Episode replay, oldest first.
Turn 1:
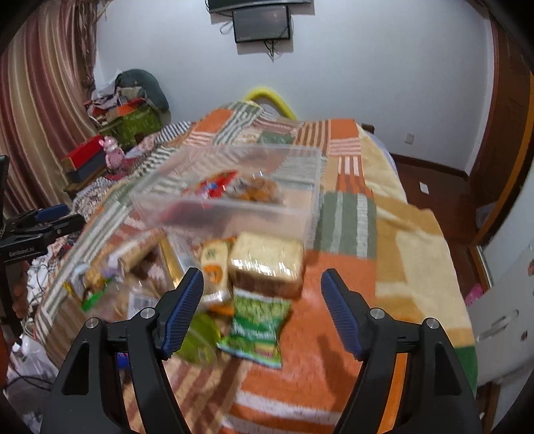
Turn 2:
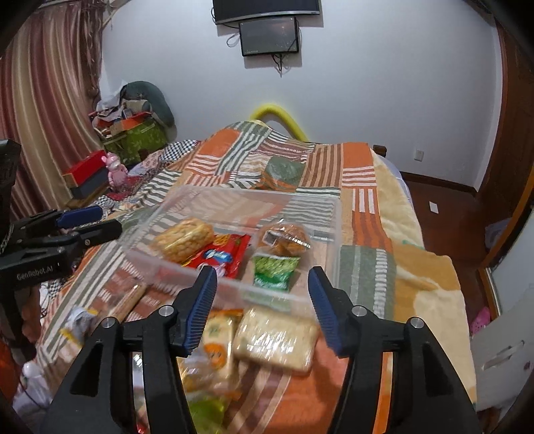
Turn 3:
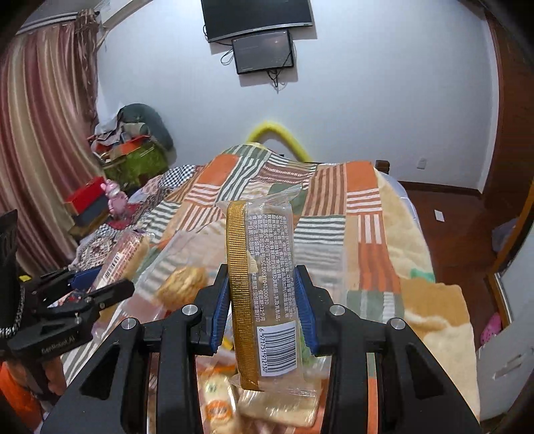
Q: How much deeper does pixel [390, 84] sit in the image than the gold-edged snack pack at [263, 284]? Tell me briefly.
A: By about 89.4 cm.
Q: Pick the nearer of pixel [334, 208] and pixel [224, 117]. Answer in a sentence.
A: That's pixel [334, 208].
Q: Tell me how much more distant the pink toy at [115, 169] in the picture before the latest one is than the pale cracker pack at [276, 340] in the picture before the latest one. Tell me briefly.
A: Close to 74.0 cm.
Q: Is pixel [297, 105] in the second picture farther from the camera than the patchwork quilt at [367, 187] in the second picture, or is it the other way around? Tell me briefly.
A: Farther: pixel [297, 105] in the second picture
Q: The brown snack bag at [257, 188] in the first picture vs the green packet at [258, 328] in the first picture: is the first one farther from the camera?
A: yes
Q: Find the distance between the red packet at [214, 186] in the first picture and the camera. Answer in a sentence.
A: I'd estimate 27.8 cm.
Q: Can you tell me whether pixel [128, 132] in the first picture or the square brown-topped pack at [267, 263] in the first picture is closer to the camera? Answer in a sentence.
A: The square brown-topped pack at [267, 263] in the first picture is nearer.
